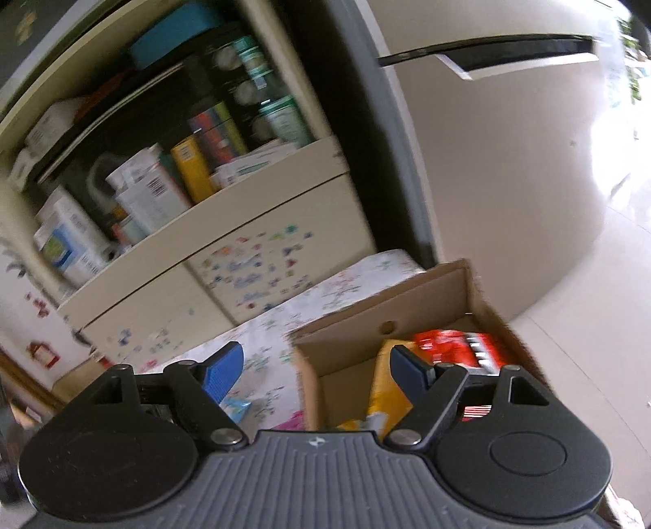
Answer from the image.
The distance from the camera to point x=318, y=390 comes out to 29.9 cm.
Point x=147, y=310 and point x=435, y=200 differ in depth, and the closer of them is point x=435, y=200.
Going straight from point x=147, y=310 to point x=189, y=199 covers 19.3 cm.
The photo places point x=282, y=503 at a depth of 4.0 cm.
